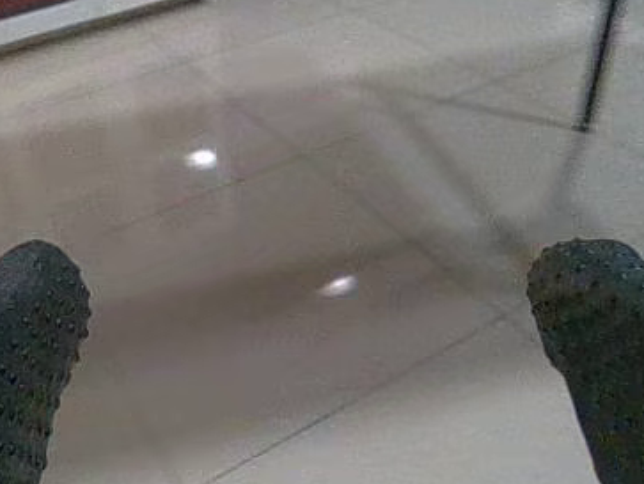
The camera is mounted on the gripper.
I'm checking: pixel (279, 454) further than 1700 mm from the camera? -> No.
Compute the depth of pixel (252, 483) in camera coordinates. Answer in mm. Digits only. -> 833
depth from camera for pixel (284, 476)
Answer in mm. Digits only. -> 839
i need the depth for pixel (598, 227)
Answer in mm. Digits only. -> 1138
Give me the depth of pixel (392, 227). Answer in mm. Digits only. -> 1134
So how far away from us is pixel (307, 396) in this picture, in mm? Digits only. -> 910
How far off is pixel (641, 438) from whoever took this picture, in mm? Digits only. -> 81
